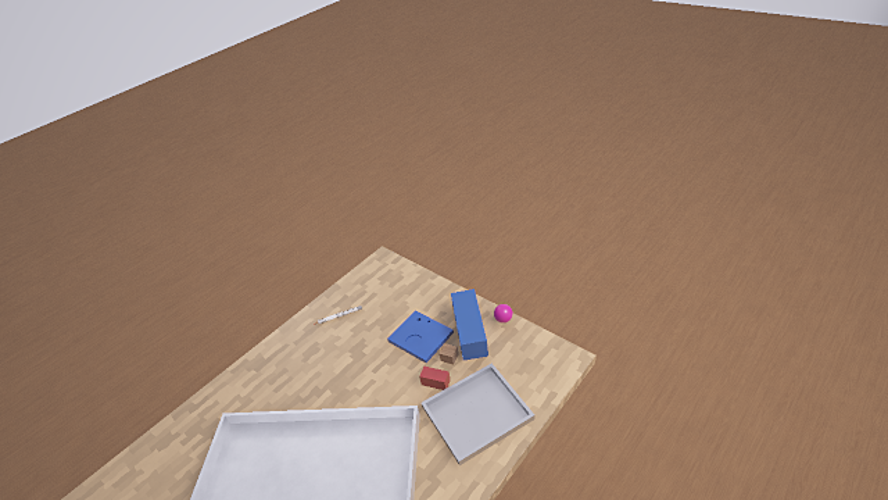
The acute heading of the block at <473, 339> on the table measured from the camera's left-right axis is 83°.
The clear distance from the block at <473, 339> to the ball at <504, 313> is 0.03 m.
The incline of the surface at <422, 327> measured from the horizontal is 1°.
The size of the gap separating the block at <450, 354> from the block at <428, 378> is 0.04 m.
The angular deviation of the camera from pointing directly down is 49°.
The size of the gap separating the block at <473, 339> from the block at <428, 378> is 0.05 m.
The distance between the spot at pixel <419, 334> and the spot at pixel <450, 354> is 0.10 m.
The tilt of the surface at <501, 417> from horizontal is 0°.
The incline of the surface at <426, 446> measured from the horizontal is 0°.
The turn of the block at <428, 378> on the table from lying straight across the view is 19°.
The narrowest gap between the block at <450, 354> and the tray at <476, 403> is 0.05 m.
